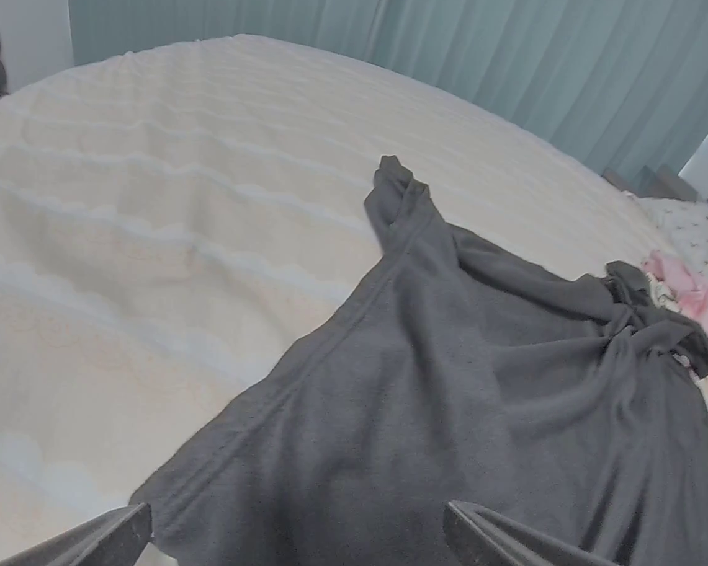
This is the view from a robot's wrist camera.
Prompt: Compute the depth of the spot at pixel column 585, row 436 in camera coordinates.
(a) 29.7cm
(b) 17.1cm
Response: (b) 17.1cm

Prompt: Ranking the spot at pixel column 206, row 558 and the spot at pixel column 325, row 415 by distance from the camera, which comes out farther?
(a) the spot at pixel column 325, row 415
(b) the spot at pixel column 206, row 558
Response: (a) the spot at pixel column 325, row 415

Prompt: Compute the depth of the spot at pixel column 349, row 319 in camera coordinates.
(a) 31.9cm
(b) 17.0cm
Response: (b) 17.0cm

Prompt: The spot at pixel column 159, row 389 — depth?
(a) 11.3cm
(b) 21.6cm
Response: (a) 11.3cm

Prompt: I need the actual distance from the spot at pixel column 349, row 319 to the spot at pixel column 159, row 389, not the on-screen one.
(a) 4.5cm
(b) 9.9cm
Response: (b) 9.9cm

Prompt: distance from camera to the spot at pixel column 149, row 556?
(a) 7.0cm
(b) 2.1cm
(c) 12.6cm
(d) 3.9cm
Response: (a) 7.0cm

Prompt: Distance from camera to the spot at pixel column 345, row 467: does it exceed 7.1cm?
(a) No
(b) Yes
Response: (b) Yes

